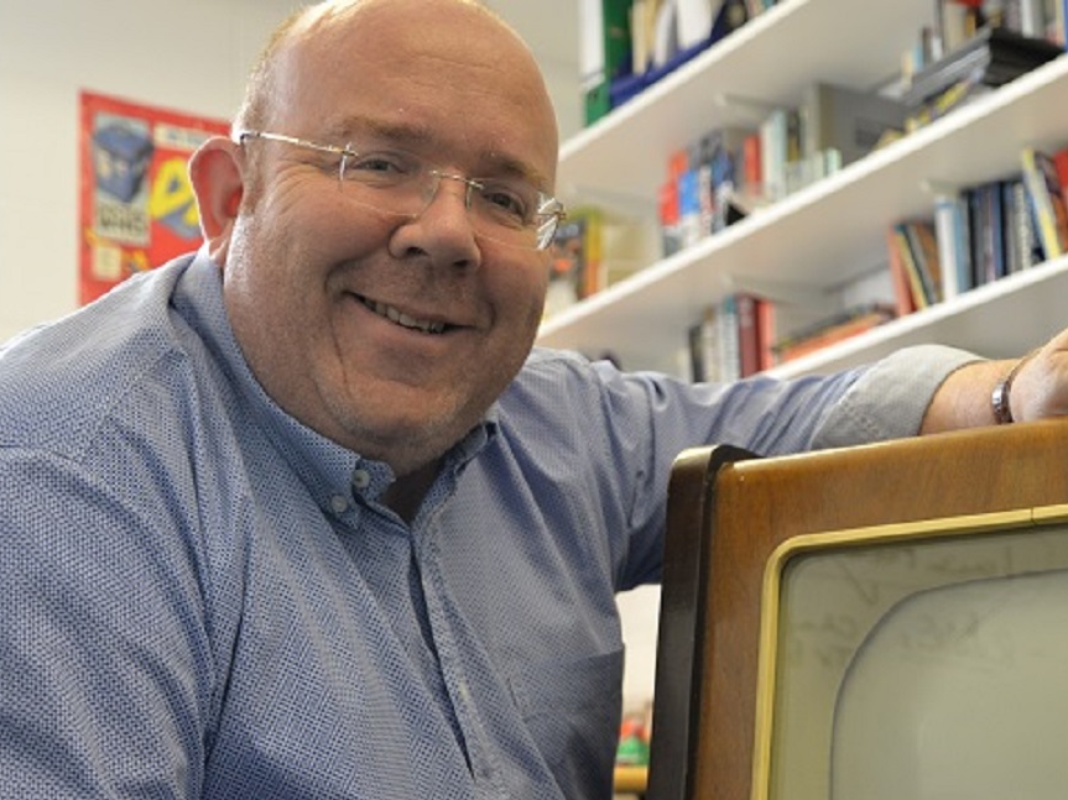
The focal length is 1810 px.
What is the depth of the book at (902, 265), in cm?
327.3
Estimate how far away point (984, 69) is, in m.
2.91
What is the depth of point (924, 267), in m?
3.24
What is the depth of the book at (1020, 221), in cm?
299.4
